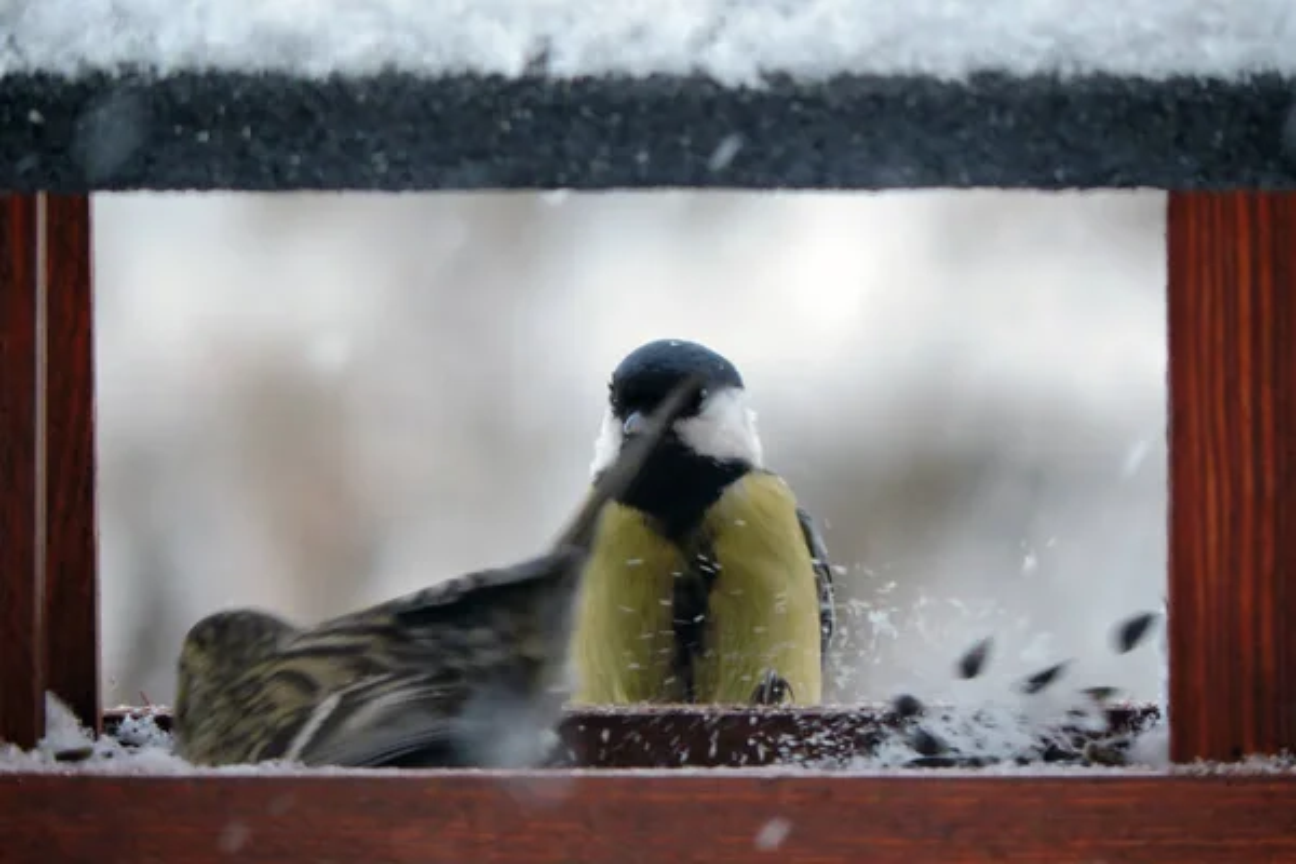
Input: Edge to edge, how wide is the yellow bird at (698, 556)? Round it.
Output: The yellow bird at (698, 556): about 0.06 m.
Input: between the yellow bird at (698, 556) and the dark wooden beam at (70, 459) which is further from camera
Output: The yellow bird is the farther one.
